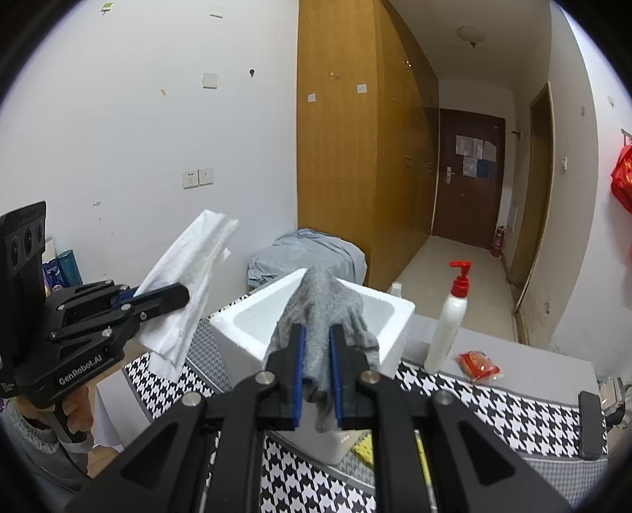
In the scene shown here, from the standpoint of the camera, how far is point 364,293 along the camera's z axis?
299mm

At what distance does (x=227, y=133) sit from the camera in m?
1.055

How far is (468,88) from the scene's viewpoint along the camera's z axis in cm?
221.7

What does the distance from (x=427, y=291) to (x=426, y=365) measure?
6.019 ft

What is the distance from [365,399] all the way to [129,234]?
1123mm

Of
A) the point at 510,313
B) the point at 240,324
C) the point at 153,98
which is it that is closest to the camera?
the point at 240,324

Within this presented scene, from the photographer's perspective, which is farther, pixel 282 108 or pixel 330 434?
pixel 282 108

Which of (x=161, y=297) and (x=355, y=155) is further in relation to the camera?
(x=355, y=155)

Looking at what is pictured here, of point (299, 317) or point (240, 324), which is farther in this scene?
point (240, 324)

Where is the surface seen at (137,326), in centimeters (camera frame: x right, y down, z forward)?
(-11.3, 3.7, 11.9)

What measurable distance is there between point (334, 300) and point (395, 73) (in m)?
1.793

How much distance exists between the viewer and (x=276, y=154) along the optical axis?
1375mm

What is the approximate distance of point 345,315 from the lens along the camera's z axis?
0.119m

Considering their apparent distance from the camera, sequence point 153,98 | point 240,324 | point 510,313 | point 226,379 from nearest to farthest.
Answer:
point 240,324 < point 226,379 < point 153,98 < point 510,313

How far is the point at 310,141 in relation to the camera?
1.416m

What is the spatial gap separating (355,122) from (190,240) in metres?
1.367

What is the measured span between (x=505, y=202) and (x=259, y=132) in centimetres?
332.3

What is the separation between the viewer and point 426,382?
334 mm

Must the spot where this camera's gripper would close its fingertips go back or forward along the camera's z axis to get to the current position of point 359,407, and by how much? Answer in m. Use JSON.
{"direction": "back", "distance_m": 0.062}

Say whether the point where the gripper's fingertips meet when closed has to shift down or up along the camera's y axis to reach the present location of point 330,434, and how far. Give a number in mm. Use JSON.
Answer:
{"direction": "down", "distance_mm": 111}

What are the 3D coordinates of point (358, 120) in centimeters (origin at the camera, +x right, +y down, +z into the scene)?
(23.9, -84.7, 118.4)

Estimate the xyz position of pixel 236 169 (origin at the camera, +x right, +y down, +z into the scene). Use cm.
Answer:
(-43.2, -53.7, 118.3)

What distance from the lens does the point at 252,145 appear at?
121.5cm

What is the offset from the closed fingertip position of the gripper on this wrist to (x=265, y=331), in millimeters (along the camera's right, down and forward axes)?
(-67, 45, 171)

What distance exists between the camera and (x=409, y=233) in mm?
2248

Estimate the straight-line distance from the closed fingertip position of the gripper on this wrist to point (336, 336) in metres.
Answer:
0.030

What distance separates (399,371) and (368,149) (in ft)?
3.991
